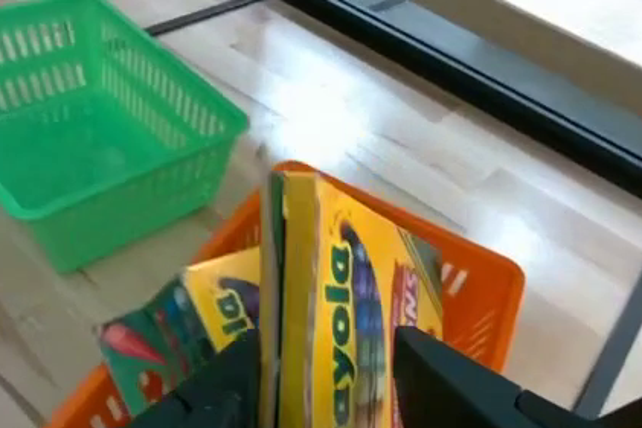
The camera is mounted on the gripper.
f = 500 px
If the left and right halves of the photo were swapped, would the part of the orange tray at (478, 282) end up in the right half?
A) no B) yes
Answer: A
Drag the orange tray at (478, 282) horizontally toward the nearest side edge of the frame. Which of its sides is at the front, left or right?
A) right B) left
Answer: A
